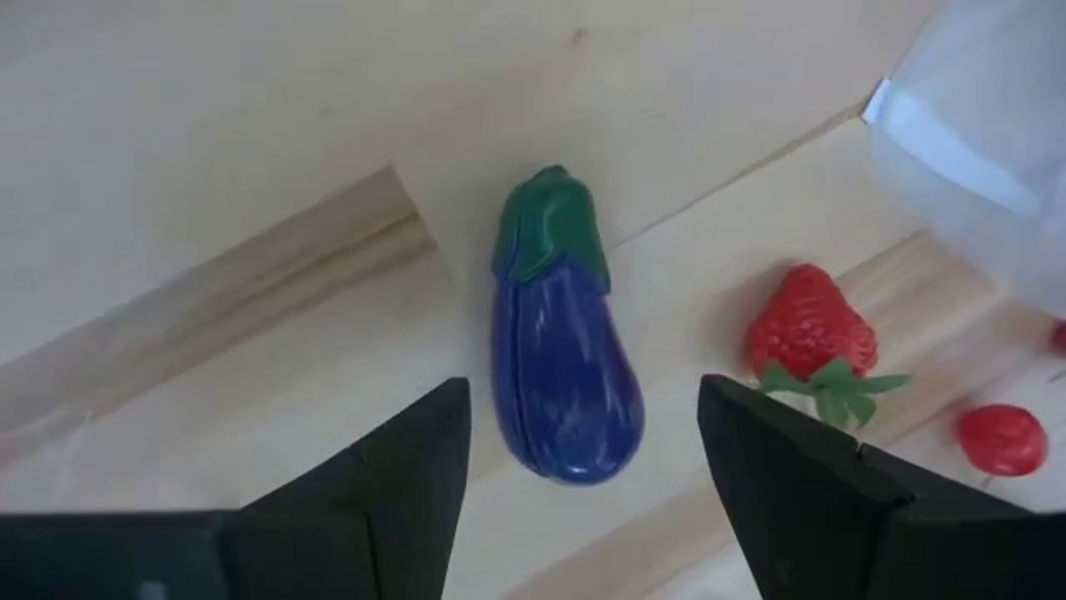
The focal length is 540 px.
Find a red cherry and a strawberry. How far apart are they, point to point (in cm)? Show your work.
Red cherry: at (1001, 432), depth ≈ 18.7 cm
Strawberry: at (811, 340), depth ≈ 13.9 cm
Gap in the image plane ≈ 9.8 cm
Depth gap = 18.7 − 13.9 = 4.8 cm
Total distance = √(gap in the image plane² + depth gap²) = √(9.8² + 4.8²) = 10.9 cm
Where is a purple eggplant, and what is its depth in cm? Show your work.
Location: (563, 380)
Edges: (515, 191), (589, 483)
Apparent size = √((589 − 515)² + (483 − 191)²) = 301 px
True size ≈ 6.8 cm
Depth = focal length × true size ÷ apparent size = 540 × 6.8 ÷ 301 = 12.2 cm
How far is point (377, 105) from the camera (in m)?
0.11
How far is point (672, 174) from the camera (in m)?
0.14
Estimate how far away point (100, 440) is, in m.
0.12
